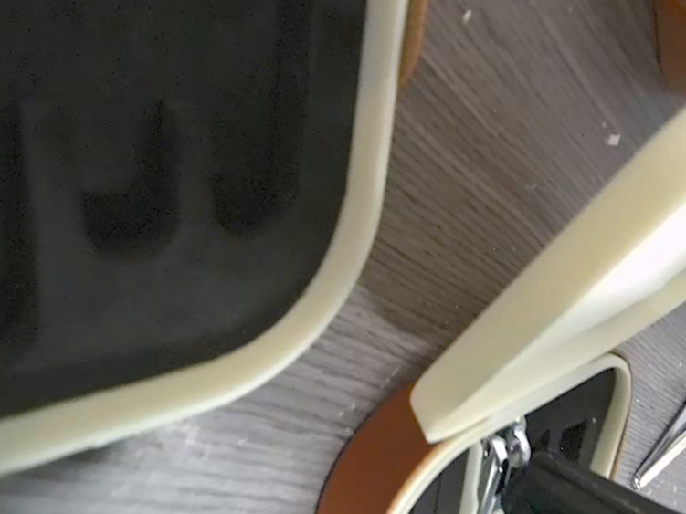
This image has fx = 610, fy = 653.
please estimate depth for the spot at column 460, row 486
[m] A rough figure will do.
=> Around 0.15 metres
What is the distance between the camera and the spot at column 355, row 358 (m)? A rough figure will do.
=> Around 0.13 metres
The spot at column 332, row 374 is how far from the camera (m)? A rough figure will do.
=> Around 0.13 metres
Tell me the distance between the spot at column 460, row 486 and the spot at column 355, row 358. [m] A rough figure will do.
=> Around 0.04 metres
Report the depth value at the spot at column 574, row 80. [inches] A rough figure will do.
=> Around 6 inches
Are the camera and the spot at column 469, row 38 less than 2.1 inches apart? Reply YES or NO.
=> NO
